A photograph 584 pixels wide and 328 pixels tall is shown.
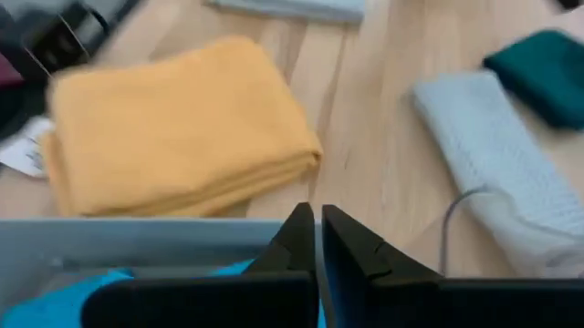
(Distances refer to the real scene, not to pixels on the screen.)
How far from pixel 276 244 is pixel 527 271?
24.4 cm

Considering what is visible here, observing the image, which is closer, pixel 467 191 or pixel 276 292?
pixel 276 292

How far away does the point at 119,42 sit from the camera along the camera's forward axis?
290mm

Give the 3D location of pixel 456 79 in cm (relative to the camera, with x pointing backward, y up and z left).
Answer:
(-29.9, 8.8, -16.7)

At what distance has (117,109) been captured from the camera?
216 millimetres

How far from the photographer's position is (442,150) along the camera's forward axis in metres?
0.257

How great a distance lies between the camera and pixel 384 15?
373mm

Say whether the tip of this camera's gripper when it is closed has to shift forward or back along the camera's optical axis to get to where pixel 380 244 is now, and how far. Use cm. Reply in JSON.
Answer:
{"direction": "back", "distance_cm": 3.7}

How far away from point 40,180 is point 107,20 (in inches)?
7.19

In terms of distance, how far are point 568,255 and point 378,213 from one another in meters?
0.130

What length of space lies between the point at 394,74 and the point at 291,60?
0.114 m

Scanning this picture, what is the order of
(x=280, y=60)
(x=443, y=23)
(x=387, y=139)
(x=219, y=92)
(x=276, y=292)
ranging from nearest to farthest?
(x=276, y=292) < (x=219, y=92) < (x=387, y=139) < (x=280, y=60) < (x=443, y=23)

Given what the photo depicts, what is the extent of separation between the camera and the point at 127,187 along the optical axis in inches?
7.31

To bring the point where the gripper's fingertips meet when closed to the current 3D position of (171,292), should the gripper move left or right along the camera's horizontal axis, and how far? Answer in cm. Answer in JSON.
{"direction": "left", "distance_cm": 2.5}

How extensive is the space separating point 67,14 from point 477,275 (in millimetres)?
393

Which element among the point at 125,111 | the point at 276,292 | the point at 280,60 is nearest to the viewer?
the point at 276,292

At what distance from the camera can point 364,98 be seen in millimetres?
298

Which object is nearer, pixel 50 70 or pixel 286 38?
pixel 50 70

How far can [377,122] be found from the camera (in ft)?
0.935

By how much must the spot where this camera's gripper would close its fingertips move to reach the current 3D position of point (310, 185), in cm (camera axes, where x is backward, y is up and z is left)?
(-13.3, 0.2, -0.4)

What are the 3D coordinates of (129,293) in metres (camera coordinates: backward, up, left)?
(-0.034, -0.015, 0.019)

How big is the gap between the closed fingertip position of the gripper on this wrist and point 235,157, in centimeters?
12.0

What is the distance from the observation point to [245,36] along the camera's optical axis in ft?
1.047

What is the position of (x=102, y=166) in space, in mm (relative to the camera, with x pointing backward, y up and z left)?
(-190, -1, 124)

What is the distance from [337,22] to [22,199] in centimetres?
34.3

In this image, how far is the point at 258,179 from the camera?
8.74 inches

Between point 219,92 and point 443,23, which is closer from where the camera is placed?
point 219,92
